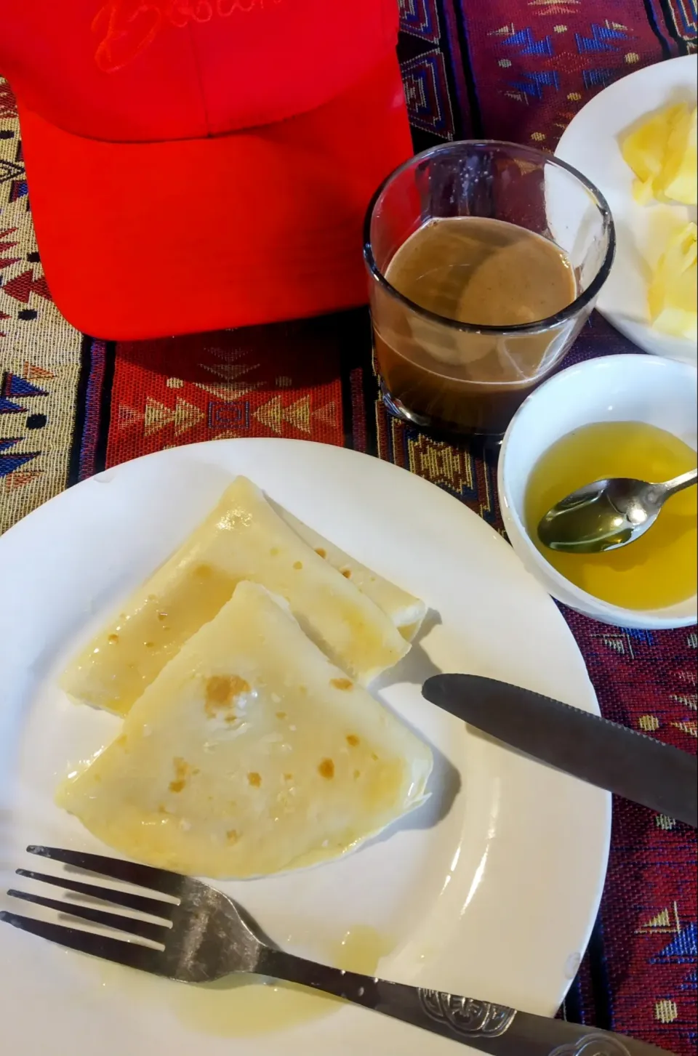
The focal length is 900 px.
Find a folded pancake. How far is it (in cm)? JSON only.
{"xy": [250, 754], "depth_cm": 32.3}
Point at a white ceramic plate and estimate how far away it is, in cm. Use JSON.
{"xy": [616, 190], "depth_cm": 32.5}
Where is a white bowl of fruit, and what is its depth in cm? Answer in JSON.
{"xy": [646, 200], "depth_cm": 30.8}
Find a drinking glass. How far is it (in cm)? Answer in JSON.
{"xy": [467, 352], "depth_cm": 32.8}
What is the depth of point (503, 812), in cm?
31.6
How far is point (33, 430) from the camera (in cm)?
40.5
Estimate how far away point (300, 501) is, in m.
0.36
